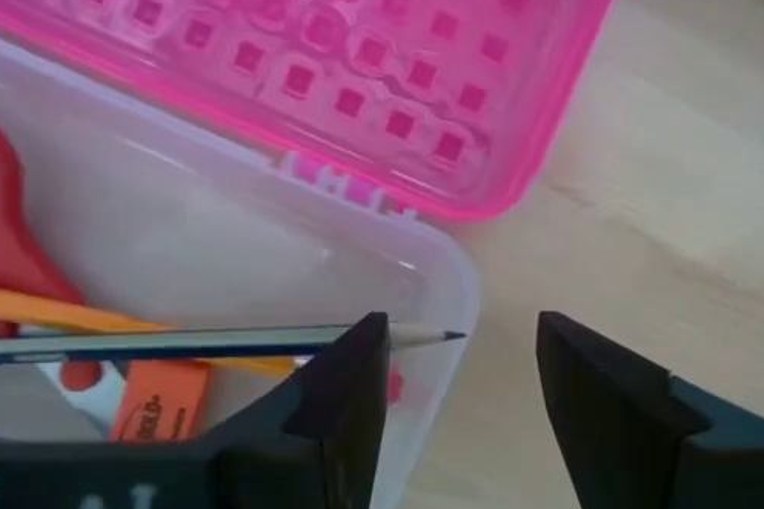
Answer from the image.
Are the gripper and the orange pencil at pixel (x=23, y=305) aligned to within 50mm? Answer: nope
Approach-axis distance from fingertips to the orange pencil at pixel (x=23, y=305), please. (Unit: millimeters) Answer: Projected onto the approach axis, the distance from the fingertips to the orange pencil at pixel (x=23, y=305) comes to 18mm.
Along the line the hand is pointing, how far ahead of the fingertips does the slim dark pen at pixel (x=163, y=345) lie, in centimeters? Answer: Along where the gripper points, the separation between its tips and the slim dark pen at pixel (x=163, y=345) is 1.6cm.
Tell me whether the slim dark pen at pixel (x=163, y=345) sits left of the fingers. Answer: yep
